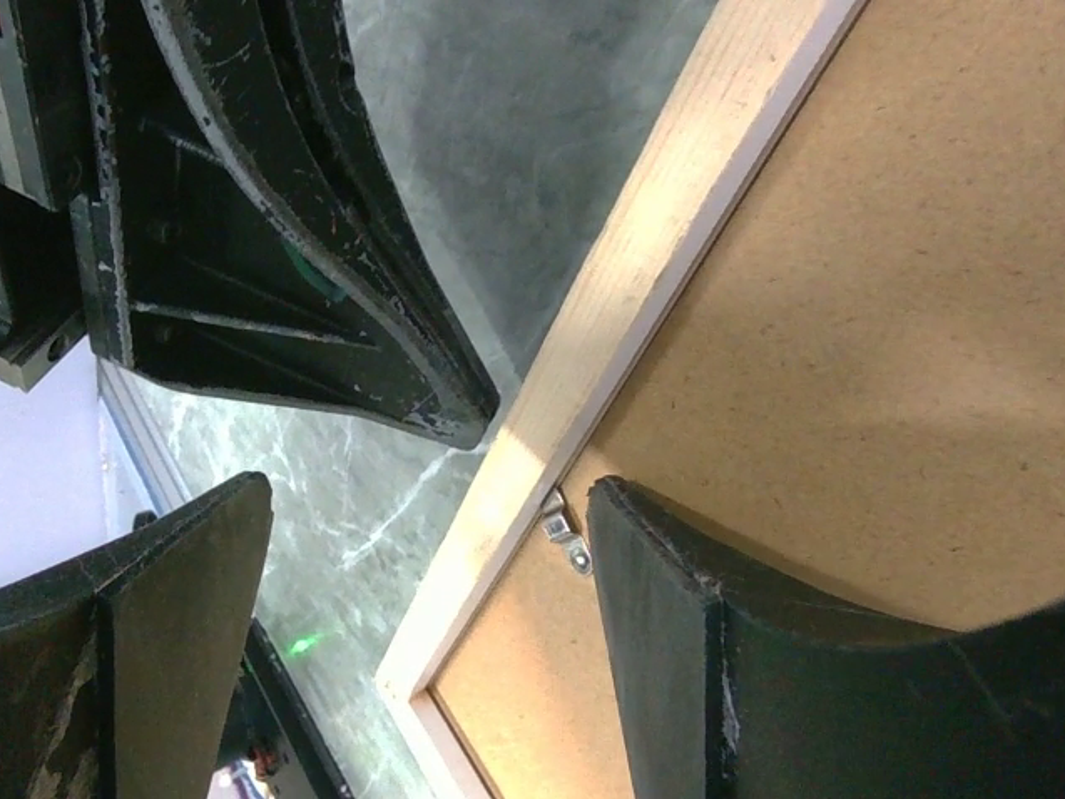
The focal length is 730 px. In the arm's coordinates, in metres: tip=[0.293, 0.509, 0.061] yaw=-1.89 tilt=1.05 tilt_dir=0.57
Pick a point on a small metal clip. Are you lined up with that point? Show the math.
Small metal clip: pixel (565, 535)
Where the gripper would land if lowered vertically: (542, 456)
Error right in the picture ≈ 0.008 m
Error up in the picture ≈ -0.016 m
Picture right, in the arm's axes = (cos(yaw), sin(yaw)) = (cos(-1.89), sin(-1.89)) = (-0.314, -0.949)
Picture up, in the arm's axes = (-sin(yaw), cos(yaw)) = (0.949, -0.314)
Move = error right × picture right + error up × picture up = 0.008 × (-0.314, -0.949) + (-0.016) × (0.949, -0.314) = (-0.018, -0.003) m
Goal = tip + move = (0.293, 0.509) + (-0.018, -0.003) = (0.275, 0.506) m
Length of the move = √((-0.018)² + (-0.003)²) = 0.018 m
Lined up (within 0.02 m)? 0.018 < 0.02, so yes
